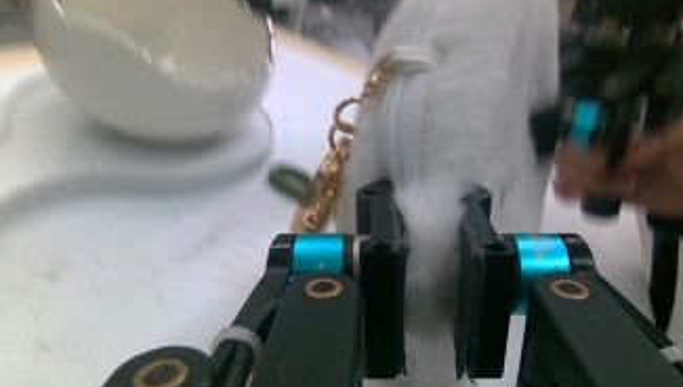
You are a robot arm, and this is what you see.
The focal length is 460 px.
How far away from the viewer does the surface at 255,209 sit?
The surface at 255,209 sits about 30.0 cm away.
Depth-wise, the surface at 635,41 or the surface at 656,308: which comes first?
Pretty sure it's the surface at 635,41.
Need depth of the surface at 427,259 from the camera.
The depth is 9.5 cm.
